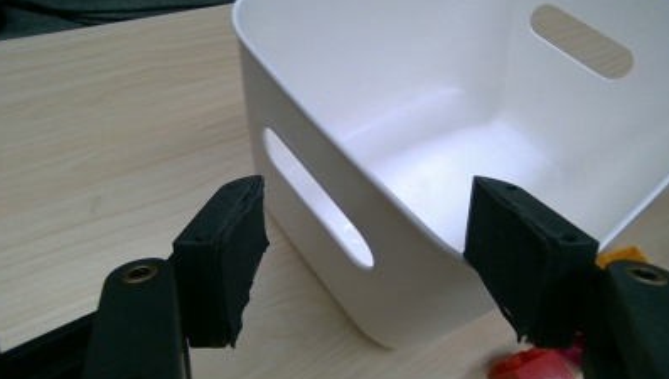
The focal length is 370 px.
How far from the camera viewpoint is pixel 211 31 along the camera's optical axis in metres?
0.387

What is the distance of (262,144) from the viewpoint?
206 mm

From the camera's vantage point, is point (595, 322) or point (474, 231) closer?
point (595, 322)

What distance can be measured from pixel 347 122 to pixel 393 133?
4.5 cm

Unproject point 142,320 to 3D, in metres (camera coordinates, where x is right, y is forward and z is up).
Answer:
(-0.029, 0.056, -0.020)

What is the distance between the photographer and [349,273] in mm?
192

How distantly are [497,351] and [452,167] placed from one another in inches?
5.71

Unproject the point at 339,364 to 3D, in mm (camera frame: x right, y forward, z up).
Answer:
(3, 224, -107)

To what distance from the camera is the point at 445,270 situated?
107 millimetres

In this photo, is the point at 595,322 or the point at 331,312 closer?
the point at 595,322

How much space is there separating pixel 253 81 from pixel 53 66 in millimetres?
278

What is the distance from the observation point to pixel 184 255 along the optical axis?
69 mm

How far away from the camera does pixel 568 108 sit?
0.985 feet

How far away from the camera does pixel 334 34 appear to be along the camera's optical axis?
0.243 m

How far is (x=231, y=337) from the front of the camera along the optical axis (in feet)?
0.239

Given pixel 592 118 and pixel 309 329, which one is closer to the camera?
pixel 309 329

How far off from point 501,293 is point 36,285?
0.875 feet
